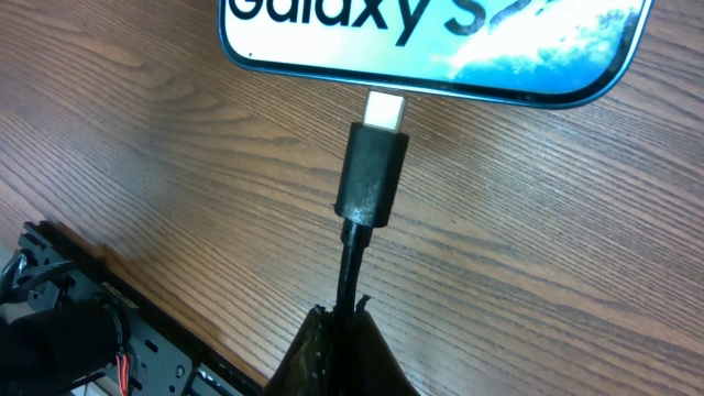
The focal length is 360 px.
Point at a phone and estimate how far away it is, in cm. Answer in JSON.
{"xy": [531, 53], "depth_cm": 5.6}
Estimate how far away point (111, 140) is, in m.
0.354
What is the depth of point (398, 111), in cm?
7.7
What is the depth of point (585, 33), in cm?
5.3
